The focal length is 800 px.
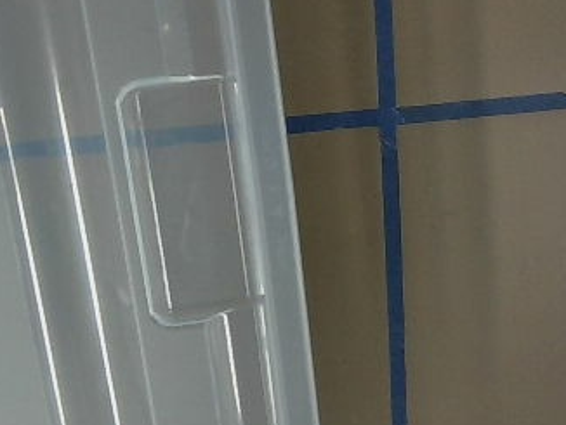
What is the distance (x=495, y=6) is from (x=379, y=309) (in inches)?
7.42

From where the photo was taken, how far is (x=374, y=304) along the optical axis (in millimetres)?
489

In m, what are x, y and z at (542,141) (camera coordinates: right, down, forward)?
(0.151, -0.042, 0.474)

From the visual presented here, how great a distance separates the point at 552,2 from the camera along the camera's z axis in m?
0.454

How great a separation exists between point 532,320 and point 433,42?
0.183 meters

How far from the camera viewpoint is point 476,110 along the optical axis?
46.5 cm

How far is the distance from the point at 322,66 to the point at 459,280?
6.08 inches

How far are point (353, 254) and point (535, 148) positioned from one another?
123 mm

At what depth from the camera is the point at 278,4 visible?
1.433ft

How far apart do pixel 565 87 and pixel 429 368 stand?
0.187 meters

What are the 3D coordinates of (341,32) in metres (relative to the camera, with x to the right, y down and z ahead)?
(0.032, -0.100, 0.445)

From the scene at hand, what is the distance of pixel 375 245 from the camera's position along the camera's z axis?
1.572 feet

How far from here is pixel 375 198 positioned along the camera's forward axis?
1.548 feet

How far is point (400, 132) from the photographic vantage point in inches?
18.23

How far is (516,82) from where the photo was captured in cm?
46.3

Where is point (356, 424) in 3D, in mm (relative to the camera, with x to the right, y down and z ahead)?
(46, 133, 508)

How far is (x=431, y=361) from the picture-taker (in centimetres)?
50.2
